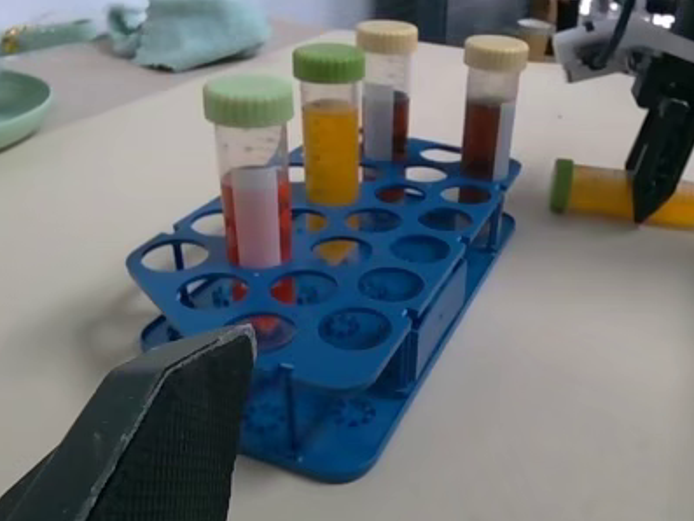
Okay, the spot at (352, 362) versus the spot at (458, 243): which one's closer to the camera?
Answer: The spot at (352, 362) is nearer the lens.
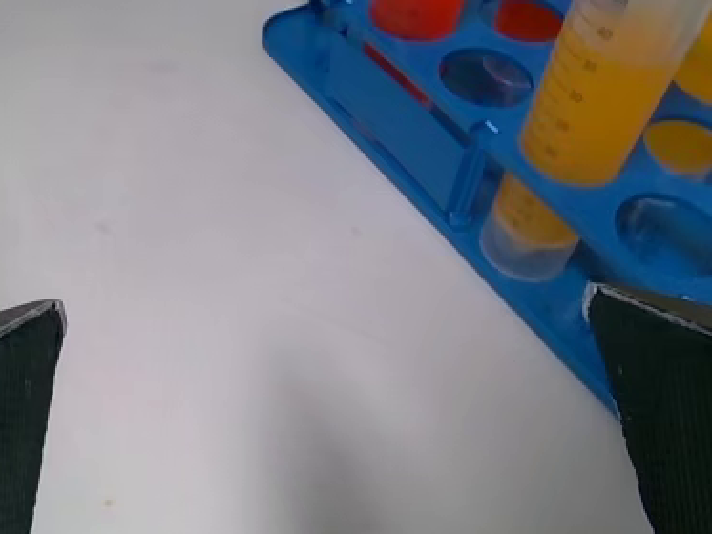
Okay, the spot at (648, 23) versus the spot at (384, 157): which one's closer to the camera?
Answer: The spot at (648, 23) is nearer the lens.
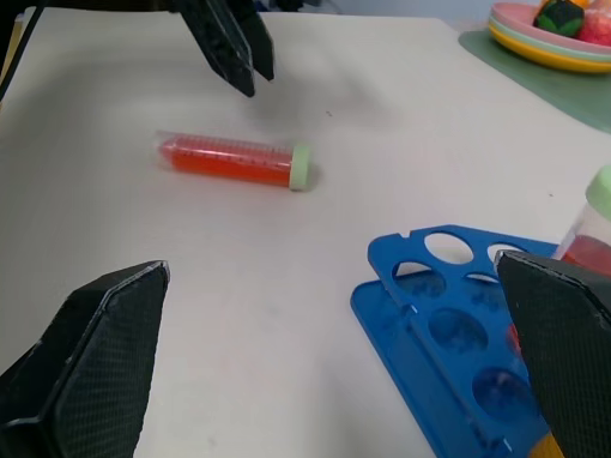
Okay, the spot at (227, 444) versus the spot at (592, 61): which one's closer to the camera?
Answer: The spot at (227, 444) is nearer the lens.
